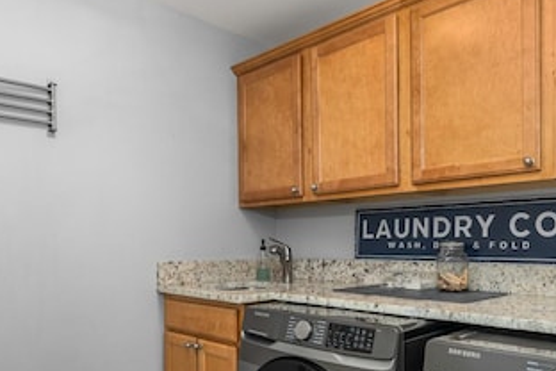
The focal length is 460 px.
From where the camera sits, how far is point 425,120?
194 cm

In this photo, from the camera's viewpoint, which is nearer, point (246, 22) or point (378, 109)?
point (378, 109)

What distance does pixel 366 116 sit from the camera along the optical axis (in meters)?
2.15

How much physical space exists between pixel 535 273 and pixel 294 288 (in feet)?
3.50

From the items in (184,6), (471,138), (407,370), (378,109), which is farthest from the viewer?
(184,6)

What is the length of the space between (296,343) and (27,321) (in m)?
1.15

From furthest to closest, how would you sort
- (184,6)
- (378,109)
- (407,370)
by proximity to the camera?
(184,6) > (378,109) > (407,370)

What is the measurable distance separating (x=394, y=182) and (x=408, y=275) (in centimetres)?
52

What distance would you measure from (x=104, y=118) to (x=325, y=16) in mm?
1278

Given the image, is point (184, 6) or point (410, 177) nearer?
point (410, 177)

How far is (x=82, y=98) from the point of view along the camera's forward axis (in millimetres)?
2165

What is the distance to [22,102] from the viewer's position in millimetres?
1983

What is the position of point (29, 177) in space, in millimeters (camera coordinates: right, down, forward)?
(-1033, -21, 1962)

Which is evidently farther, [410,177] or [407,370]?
[410,177]

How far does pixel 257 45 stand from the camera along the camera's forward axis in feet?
9.66

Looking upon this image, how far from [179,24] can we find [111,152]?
0.81 meters

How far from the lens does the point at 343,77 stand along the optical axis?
2.25 metres

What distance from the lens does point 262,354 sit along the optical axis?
5.34 feet

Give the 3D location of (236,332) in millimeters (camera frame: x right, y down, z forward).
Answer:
(-174, 623, 1871)

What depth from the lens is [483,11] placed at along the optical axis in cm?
179

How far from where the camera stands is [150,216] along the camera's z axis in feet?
7.63

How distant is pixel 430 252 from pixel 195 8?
1.73 meters

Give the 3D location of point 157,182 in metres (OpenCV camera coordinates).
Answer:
(-0.61, 0.00, 2.37)
